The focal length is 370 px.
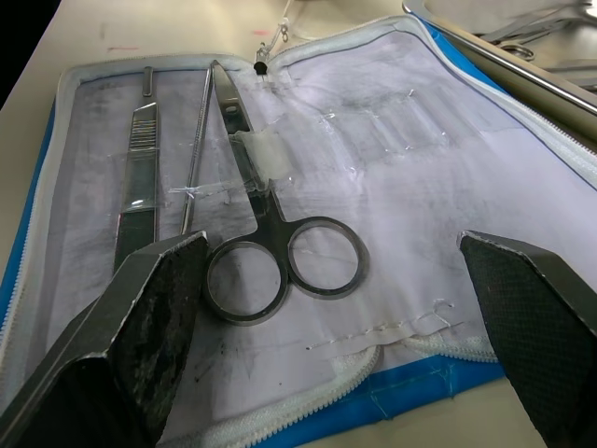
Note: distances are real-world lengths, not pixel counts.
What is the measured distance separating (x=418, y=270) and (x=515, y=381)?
0.108 feet

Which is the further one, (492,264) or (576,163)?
(576,163)

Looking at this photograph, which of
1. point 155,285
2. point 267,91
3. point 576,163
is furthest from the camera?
point 267,91

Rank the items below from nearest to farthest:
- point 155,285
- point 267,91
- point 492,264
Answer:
point 155,285 → point 492,264 → point 267,91

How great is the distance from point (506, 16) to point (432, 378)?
0.743ft

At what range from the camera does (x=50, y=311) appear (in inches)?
3.29

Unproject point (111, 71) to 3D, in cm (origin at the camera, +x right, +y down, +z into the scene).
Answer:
(-7.8, -6.2, 15.0)

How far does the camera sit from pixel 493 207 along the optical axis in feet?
0.359

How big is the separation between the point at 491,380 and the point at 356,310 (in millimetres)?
33

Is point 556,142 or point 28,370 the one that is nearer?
point 28,370

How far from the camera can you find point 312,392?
76 millimetres

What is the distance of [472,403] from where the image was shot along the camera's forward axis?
0.077m

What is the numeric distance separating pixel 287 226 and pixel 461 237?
4.8 cm

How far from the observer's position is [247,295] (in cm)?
9.3

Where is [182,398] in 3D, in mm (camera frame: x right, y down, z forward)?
(-25, 38, 77)

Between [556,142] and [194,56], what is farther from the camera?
[194,56]

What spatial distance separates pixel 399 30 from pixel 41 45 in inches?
6.81

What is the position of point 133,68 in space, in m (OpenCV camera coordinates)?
(-0.069, -0.064, 0.153)

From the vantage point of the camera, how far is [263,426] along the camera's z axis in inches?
2.85

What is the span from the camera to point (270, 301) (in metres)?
0.092

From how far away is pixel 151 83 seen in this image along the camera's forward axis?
0.491 ft

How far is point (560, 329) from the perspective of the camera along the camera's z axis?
6.6cm

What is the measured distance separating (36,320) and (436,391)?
0.296 feet
